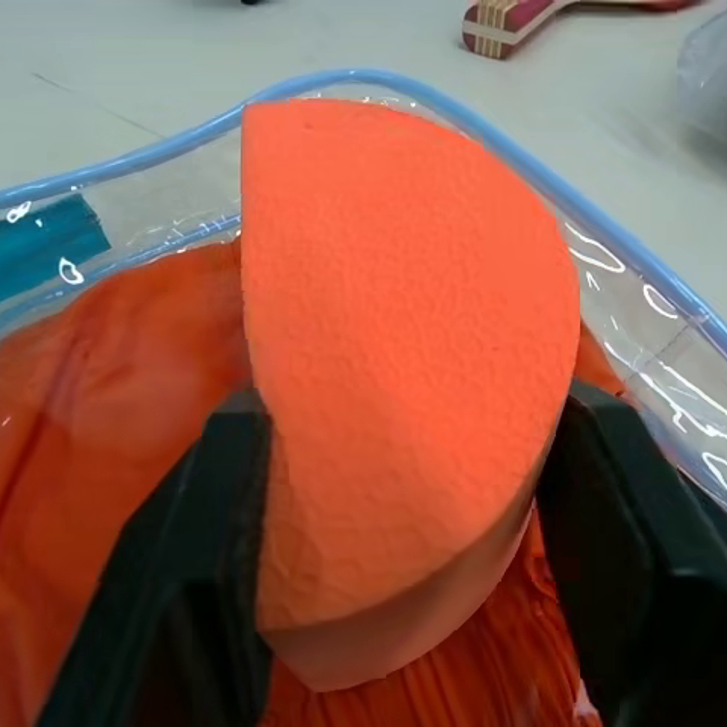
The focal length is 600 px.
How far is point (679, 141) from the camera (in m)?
0.27
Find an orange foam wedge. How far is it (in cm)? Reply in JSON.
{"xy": [411, 283], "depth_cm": 8.6}
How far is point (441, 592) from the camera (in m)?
0.07
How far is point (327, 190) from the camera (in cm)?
9.9
